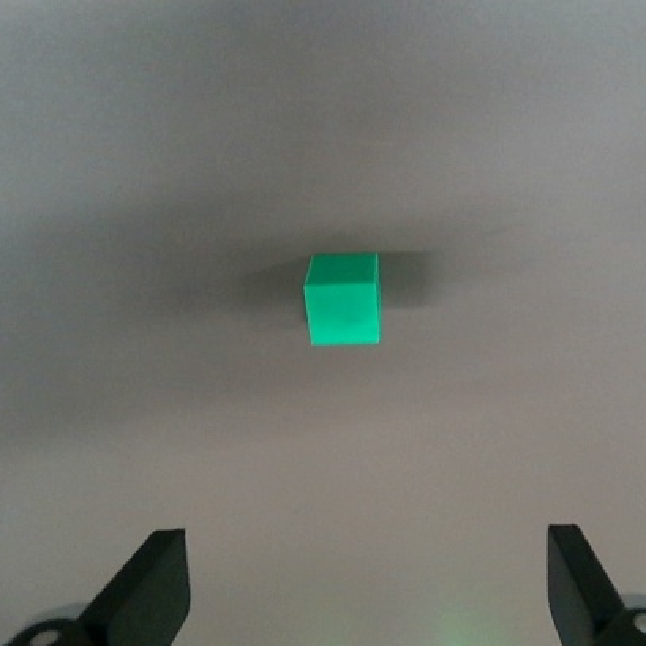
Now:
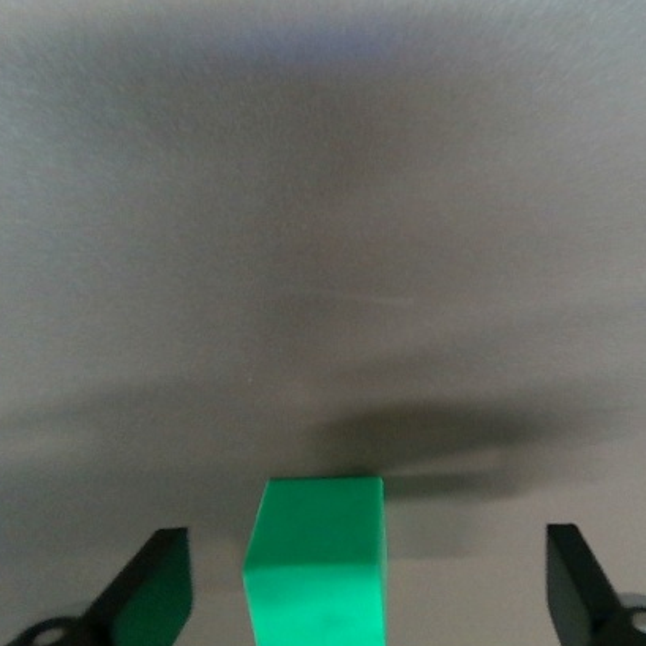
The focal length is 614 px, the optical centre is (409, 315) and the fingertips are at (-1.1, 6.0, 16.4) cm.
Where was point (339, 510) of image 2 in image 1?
[353, 264]
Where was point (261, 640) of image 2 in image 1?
[313, 329]
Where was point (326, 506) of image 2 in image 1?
[346, 263]
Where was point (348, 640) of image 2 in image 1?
[359, 332]
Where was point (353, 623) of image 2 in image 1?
[361, 321]
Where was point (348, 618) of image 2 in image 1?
[359, 318]
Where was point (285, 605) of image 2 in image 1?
[325, 308]
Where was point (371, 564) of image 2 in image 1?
[373, 282]
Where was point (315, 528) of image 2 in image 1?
[341, 270]
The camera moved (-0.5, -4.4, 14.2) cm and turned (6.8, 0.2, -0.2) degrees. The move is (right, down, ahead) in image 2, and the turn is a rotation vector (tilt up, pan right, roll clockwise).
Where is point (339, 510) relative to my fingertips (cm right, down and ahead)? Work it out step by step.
Match in image 1: (353, 264)
Lens distortion: small
Corrected for the turn = (353, 264) rotated by (-6.8, -0.2, 0.2) degrees = (351, 337)
Parallax in y = 337 − 510 = -173 px
Pixels from centre = 337 − 315 = 22 px
Depth = (focal length × move down − pixels from centre × move ahead) / parallax = (614 × (-4.4) − 22 × 14.2) / (-173) = (-2701.6 − 312.4) / (-173) = -3014 / (-173) = 17.4 cm
Right of the camera = (x − centre x) × depth / focal length = (339 − 409) × 17.4 / 614 = -2.0 cm
Down from the camera = (y − centre y) × depth / focal length = (510 − 315) × 17.4 / 614 = 5.5 cm
From the fingertips = (right, down, depth) − fingertips = (-2.0, 5.5, 17.4) − (-1.1, 6.0, 16.4) = (-0.9, -0.5, 1.0) cm
Between the fingers? maybe
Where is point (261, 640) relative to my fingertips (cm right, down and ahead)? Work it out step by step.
Match in image 1: (313, 329)
Lens distortion: small
Corrected for the turn = (313, 329) rotated by (-6.8, -0.2, 0.2) degrees = (310, 402)
Parallax in y = 402 − 640 = -238 px
Pixels from centre = 402 − 315 = 87 px
Depth = (focal length × move down − pixels from centre × move ahead) / parallax = (614 × (-4.4) − 87 × 14.2) / (-238) = (-2701.6 − 1235.4) / (-238) = -3937 / (-238) = 16.5 cm
Right of the camera = (x − centre x) × depth / focal length = (261 − 409) × 16.5 / 614 = -4.0 cm
Down from the camera = (y − centre y) × depth / focal length = (640 − 315) × 16.5 / 614 = 8.7 cm
From the fingertips = (right, down, depth) − fingertips = (-4.0, 8.7, 16.5) − (-1.1, 6.0, 16.4) = (-2.9, 2.7, 0.1) cm
Between the fingers? no
